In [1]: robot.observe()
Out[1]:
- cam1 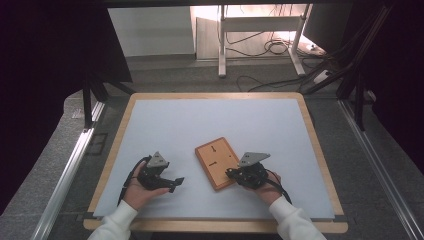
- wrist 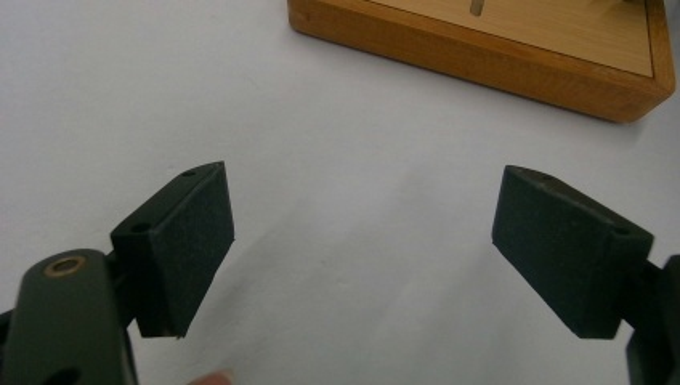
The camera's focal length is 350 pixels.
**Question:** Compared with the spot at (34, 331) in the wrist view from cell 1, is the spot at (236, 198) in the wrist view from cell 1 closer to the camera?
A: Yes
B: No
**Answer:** B

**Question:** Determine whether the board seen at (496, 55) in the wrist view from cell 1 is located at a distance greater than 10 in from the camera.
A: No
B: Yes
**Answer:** A

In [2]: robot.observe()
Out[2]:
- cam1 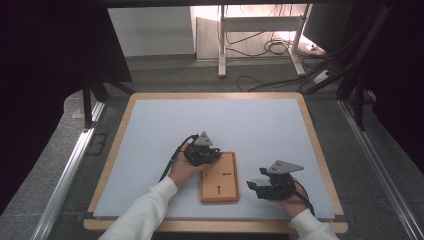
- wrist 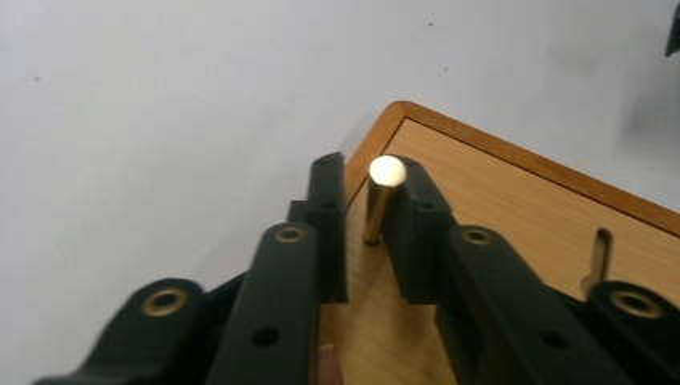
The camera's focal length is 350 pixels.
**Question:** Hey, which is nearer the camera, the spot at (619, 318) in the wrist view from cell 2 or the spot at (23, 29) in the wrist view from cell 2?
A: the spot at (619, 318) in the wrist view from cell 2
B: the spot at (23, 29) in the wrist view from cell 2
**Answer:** A

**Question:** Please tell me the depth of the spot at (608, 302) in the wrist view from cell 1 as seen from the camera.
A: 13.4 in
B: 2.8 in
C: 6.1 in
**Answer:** B

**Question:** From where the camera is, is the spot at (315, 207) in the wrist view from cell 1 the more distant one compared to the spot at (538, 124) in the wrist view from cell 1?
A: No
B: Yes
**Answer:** A

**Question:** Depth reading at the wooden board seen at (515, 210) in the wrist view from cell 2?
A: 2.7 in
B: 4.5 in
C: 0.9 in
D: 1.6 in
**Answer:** B

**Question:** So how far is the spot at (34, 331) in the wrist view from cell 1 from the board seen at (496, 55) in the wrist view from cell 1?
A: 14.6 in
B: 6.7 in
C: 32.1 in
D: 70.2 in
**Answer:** B

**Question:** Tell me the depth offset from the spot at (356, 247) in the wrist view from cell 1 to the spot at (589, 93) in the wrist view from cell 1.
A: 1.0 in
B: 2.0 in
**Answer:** A

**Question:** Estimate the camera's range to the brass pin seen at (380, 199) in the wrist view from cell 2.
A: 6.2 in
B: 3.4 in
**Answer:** B

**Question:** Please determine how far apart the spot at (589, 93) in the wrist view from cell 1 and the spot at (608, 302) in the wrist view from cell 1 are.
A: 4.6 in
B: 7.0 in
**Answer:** A

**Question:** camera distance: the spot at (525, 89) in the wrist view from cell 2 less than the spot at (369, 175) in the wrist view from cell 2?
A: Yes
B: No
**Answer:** B

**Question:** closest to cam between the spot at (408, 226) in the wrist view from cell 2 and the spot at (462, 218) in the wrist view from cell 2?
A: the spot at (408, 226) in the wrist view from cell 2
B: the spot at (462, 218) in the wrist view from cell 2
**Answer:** A

